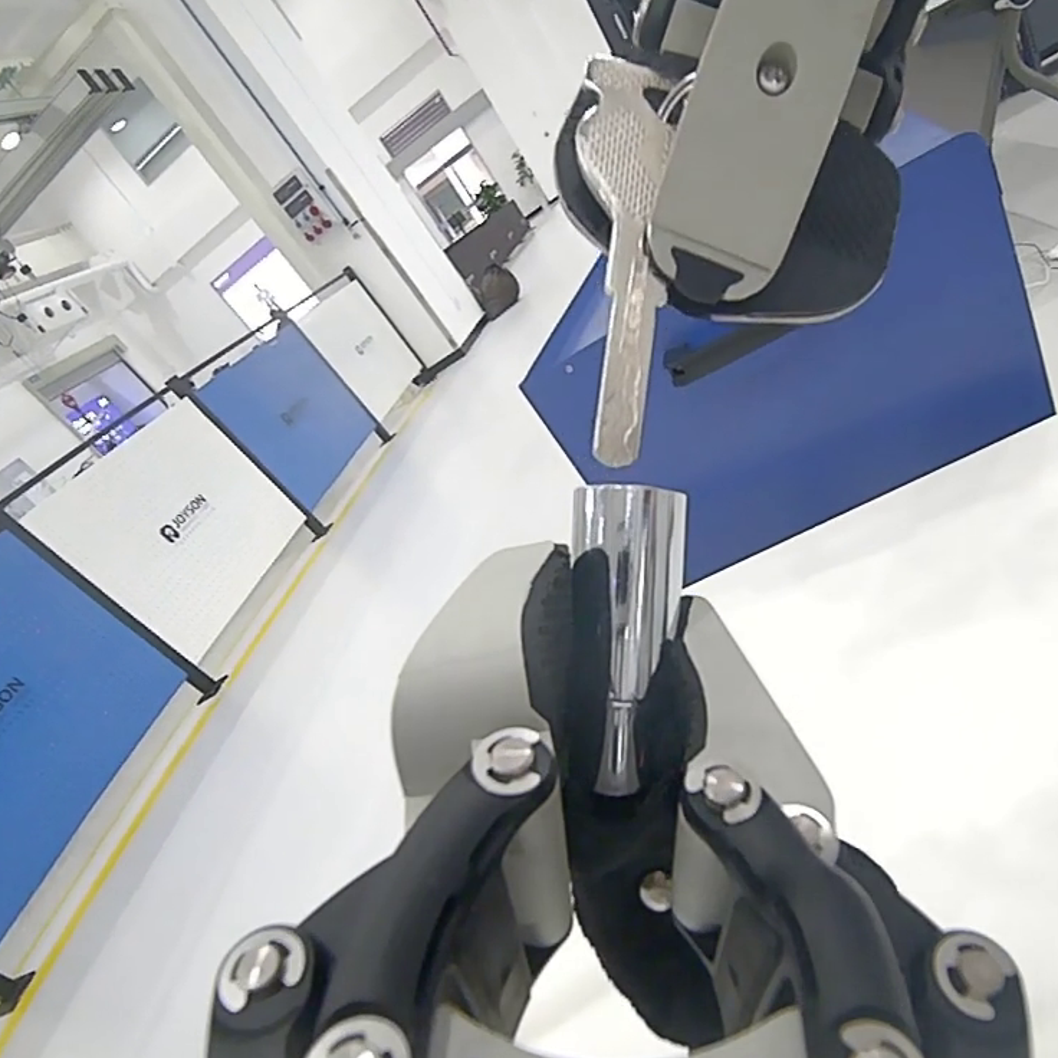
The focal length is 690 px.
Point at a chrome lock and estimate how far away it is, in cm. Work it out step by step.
Pixel: (631, 561)
Opposite edges: (616, 795), (631, 485)
Span in pixels = sqrt((631 - 616)^2 + (795 - 485)^2) = 310 px
True span ≈ 5.0 cm
Distance from the camera = focal length * true span / span in pixels = 690 * 5.0 / 310 = 11.1 cm
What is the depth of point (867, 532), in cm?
55.8
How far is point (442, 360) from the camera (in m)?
6.50
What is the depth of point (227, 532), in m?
3.74
